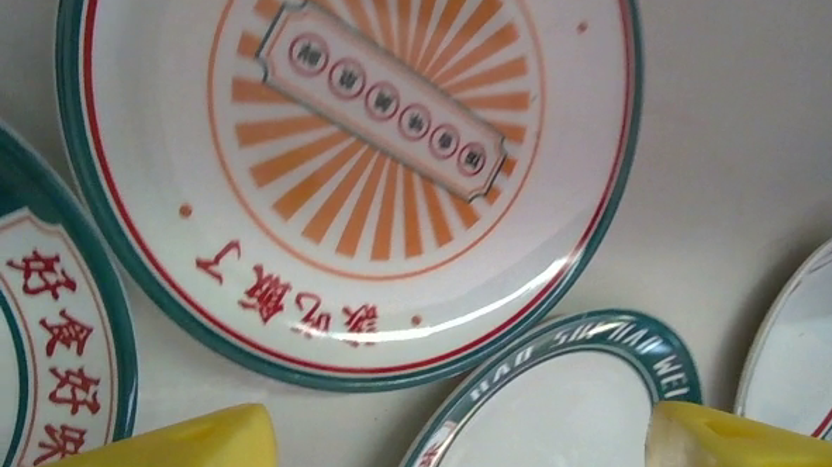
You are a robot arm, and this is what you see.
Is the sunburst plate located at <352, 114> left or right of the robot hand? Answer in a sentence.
The side of the gripper that the sunburst plate located at <352, 114> is on is the left.
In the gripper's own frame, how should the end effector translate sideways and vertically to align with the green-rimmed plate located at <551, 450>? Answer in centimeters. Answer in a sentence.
The alignment correction needed for the green-rimmed plate located at <551, 450> in the end effector's frame is 4.3cm to the right and 12.9cm down.
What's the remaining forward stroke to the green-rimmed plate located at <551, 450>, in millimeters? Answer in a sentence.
The fingertips would come level with the green-rimmed plate located at <551, 450> after a forward move of 113mm.
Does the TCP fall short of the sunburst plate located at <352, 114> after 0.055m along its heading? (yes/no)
yes
